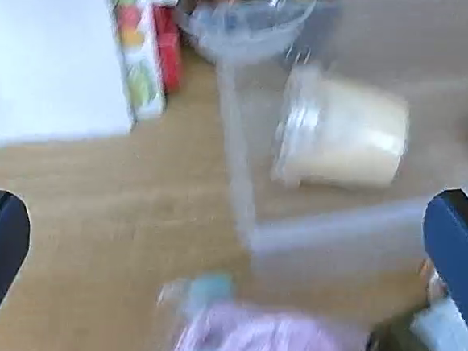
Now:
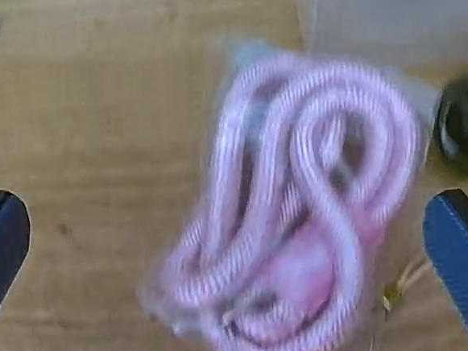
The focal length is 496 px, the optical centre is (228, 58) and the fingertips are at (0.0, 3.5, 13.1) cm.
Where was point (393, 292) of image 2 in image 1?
out of view
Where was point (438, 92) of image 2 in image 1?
[366, 333]
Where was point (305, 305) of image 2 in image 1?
out of view
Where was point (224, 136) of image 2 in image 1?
out of view
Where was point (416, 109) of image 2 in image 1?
out of view
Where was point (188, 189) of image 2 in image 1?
out of view
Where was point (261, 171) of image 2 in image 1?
out of view
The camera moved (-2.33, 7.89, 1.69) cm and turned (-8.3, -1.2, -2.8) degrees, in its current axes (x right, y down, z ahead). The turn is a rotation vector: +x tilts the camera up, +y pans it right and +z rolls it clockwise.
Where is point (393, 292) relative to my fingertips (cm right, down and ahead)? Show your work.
Match in image 1: out of view, so can't triangulate
Depth ≈ 16.1 cm
Right of the camera ≈ 6.1 cm
Down from the camera ≈ 8.6 cm
From the fingertips = (right, down, depth) − fingertips = (6.1, 8.6, 16.1) − (0.0, 3.5, 13.1) = (6.1, 5.1, 3.0) cm
Would closing now pinch that exact spot? no
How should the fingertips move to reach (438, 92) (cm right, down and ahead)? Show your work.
Match in image 1: (366, 333)
Lens distortion: too large to triangulate
Depth ≈ 18.1 cm
Right of the camera ≈ 8.2 cm
Down from the camera ≈ 1.3 cm
From the fingertips = (right, down, depth) − fingertips = (8.2, 1.3, 18.1) − (0.0, 3.5, 13.1) = (8.2, -2.2, 5.0) cm
Would closing now pinch that exact spot? no
